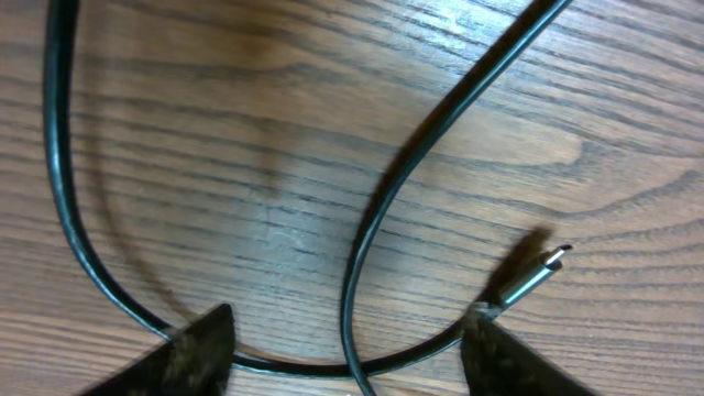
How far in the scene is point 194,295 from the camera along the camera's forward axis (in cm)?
13.9

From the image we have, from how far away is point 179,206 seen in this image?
117 millimetres

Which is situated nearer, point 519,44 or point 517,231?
point 519,44

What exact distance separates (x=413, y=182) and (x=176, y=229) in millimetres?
81

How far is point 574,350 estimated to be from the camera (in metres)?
0.155

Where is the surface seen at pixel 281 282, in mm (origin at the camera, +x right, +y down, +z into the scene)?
(-27, 31, 134)

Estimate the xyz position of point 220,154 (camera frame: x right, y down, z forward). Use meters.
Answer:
(-0.040, -0.013, 0.107)

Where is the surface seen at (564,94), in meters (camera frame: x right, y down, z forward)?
(0.058, -0.029, 0.097)

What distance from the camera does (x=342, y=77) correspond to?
0.313 ft

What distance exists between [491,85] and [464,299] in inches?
3.24

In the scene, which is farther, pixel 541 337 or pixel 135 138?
pixel 541 337

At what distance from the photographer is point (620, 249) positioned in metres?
0.125

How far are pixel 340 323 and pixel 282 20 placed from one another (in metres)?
0.109

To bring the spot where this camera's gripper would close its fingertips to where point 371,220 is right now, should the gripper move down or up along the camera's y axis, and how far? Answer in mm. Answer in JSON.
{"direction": "up", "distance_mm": 27}

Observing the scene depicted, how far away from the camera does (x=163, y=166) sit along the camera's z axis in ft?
0.358

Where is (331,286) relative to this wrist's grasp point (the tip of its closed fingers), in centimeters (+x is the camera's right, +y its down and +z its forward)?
(-0.7, 0.0, 4.0)

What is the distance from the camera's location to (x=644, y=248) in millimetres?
125

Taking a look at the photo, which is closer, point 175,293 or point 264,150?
point 264,150

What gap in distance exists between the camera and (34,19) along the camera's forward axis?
0.088 m

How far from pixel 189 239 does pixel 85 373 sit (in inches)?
4.19

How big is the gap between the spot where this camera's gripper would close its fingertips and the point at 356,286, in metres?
0.036

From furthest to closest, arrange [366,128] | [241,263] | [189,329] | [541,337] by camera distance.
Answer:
[541,337], [241,263], [366,128], [189,329]

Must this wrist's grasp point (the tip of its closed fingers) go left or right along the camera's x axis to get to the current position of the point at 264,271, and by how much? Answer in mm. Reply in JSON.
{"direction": "left", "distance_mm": 32}

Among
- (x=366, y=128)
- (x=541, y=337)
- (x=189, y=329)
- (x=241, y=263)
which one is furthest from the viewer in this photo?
(x=541, y=337)

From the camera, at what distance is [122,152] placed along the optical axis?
10.7 centimetres

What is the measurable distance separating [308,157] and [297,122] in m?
0.011

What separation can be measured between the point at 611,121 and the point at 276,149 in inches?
3.80
